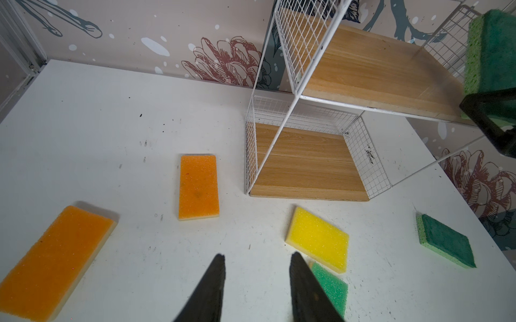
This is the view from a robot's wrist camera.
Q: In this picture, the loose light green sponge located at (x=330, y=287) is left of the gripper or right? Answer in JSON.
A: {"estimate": "right"}
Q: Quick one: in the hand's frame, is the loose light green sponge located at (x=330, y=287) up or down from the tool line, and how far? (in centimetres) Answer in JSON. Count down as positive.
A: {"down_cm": 23.1}
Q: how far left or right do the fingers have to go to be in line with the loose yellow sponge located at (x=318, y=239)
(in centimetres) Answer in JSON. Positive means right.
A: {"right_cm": 11.8}
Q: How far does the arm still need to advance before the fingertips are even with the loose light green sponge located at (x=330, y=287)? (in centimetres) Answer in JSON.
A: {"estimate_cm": 11.7}
